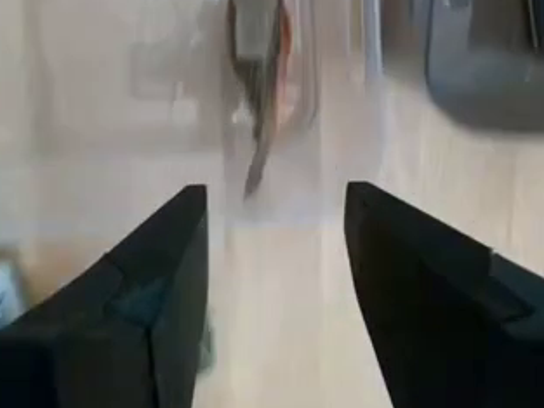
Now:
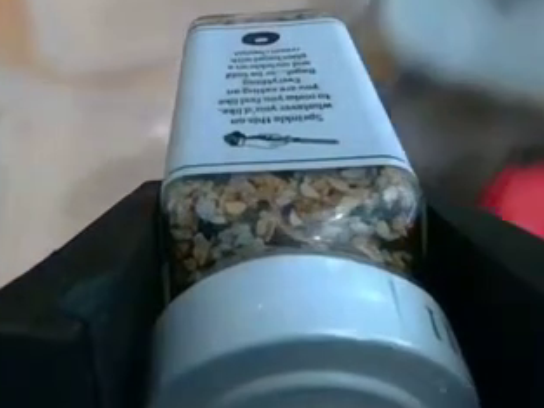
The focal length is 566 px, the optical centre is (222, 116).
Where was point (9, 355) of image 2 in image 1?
on the gripper
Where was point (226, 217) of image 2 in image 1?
moved
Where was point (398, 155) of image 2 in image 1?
moved
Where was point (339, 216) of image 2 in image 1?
moved
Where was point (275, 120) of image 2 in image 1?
out of view
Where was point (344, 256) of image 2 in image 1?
moved
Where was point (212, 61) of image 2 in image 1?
out of view
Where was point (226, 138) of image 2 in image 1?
moved
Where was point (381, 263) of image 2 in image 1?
moved
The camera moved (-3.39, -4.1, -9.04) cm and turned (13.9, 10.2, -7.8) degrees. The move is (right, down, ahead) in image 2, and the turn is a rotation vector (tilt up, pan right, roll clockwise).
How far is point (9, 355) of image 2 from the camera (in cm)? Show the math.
In image 1: it moves with the camera, so can't triangulate
Estimated depth ~ 4.2 cm
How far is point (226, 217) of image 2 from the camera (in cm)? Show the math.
In image 1: it moved, so can't triangulate
Estimated depth ~ 8.6 cm
